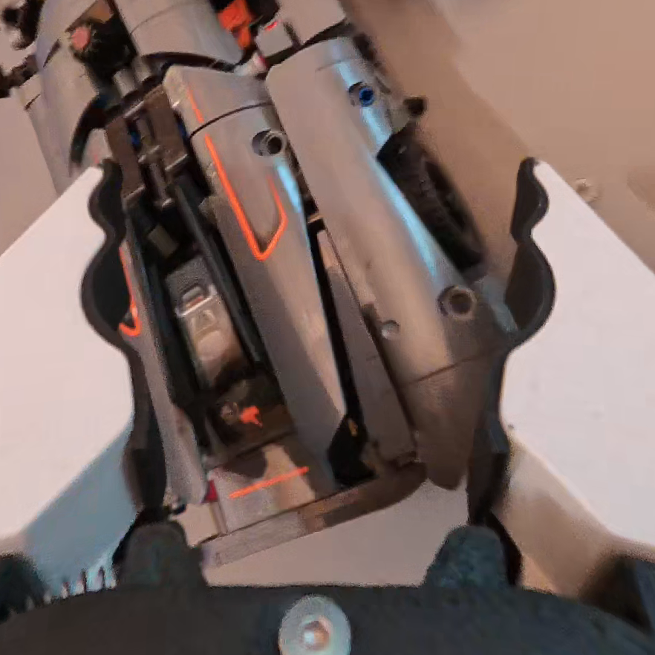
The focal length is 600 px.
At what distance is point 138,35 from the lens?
0.16 metres

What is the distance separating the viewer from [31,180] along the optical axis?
0.28 m

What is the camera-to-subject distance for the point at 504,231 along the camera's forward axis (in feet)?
0.64

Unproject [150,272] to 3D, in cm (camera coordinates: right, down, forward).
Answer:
(-4.6, -1.5, 15.4)

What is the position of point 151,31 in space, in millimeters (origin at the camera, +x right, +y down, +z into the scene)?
(-50, -83, 156)

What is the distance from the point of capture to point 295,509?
0.499ft

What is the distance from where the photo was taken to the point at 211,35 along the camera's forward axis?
0.15 m

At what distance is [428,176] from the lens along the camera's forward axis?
16.6 centimetres

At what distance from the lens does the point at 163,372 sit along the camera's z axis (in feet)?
0.49

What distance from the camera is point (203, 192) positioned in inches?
6.20

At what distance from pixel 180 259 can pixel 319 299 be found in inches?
1.74

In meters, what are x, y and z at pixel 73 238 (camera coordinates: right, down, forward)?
(-0.044, -0.016, 0.101)

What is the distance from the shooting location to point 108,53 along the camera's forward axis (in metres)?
0.16
